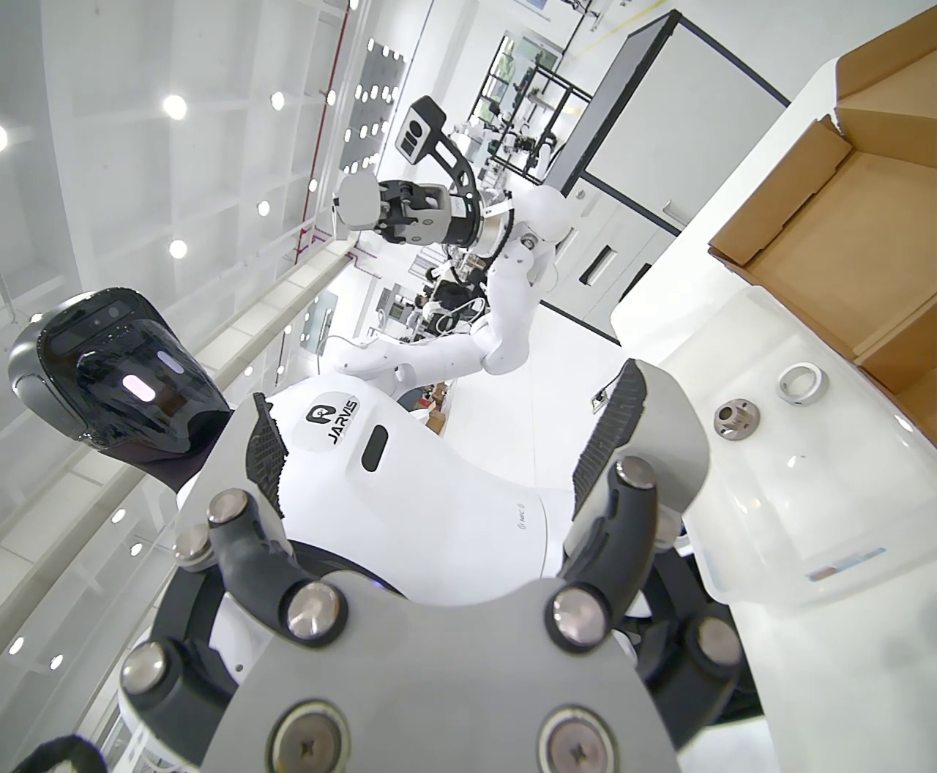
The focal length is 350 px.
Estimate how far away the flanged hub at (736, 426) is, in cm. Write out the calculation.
True size ≈ 5.4 cm
Edges: (736, 399), (736, 441)
Size in pixels = 441 − 399 = 42 px
Distance from the camera = focal length × true size / size in pixels = 350 × 5.4 / 42 = 45.0 cm
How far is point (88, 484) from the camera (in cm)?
335.3
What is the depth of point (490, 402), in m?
4.315
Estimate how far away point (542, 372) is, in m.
3.831
